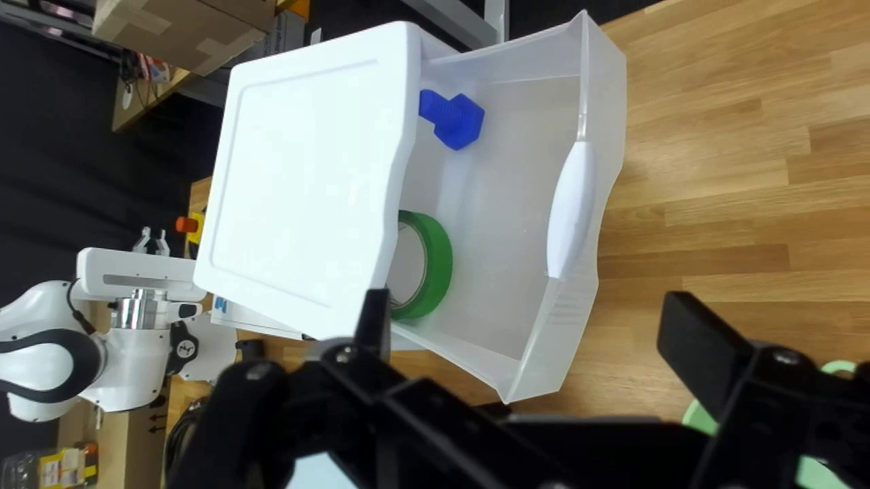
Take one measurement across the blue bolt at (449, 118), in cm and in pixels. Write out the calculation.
Physical span ~ 4.4 cm
Edge pixels: (446, 146), (453, 97)
Apparent span = sqrt((453 - 446)**2 + (146 - 97)**2) = 49 px
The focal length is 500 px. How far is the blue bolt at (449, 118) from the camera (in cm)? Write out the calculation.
Depth = focal length * physical span / apparent span = 500 * 4.4 / 49 = 44.9 cm
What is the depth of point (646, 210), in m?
0.57
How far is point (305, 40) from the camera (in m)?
2.65
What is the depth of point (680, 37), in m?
0.56
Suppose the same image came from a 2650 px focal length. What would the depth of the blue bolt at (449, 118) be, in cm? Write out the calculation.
Depth = focal length * physical span / apparent span = 2650 * 4.4 / 49 = 238.0 cm
